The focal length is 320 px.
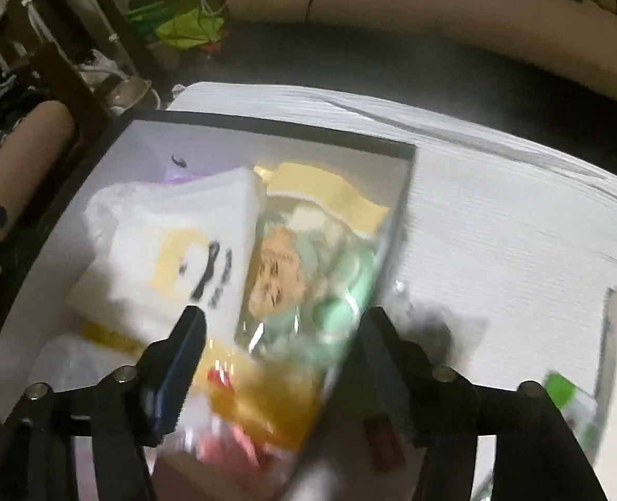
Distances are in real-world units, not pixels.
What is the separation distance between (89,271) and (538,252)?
0.418 metres

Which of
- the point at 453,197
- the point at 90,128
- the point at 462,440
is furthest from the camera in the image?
the point at 90,128

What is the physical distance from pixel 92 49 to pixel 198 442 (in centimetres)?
147.2

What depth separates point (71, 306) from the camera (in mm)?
231

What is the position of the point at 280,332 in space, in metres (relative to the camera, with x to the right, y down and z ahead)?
(-0.018, 0.053, 0.203)

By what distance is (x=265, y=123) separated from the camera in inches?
8.83

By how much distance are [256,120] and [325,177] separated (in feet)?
0.228

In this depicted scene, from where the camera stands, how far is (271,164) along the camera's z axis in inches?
9.88

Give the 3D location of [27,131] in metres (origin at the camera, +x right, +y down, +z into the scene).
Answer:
(-0.714, -0.290, 0.541)

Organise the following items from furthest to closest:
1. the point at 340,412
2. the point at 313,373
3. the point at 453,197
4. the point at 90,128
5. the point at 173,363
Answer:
the point at 90,128
the point at 453,197
the point at 340,412
the point at 313,373
the point at 173,363

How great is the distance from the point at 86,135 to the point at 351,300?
0.863 m

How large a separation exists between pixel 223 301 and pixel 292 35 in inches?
31.97

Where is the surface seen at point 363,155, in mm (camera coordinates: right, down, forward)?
(37, -61, 202)

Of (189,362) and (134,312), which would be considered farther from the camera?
(134,312)

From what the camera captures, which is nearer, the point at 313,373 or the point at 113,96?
the point at 313,373

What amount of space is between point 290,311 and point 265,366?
40 millimetres

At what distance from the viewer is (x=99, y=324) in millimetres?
229

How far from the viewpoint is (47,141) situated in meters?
0.576

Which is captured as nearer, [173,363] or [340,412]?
[173,363]

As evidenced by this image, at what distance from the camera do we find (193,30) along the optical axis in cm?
92.2

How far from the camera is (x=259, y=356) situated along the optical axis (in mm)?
203

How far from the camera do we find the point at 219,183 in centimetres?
22.0

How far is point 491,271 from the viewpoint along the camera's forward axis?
0.821ft
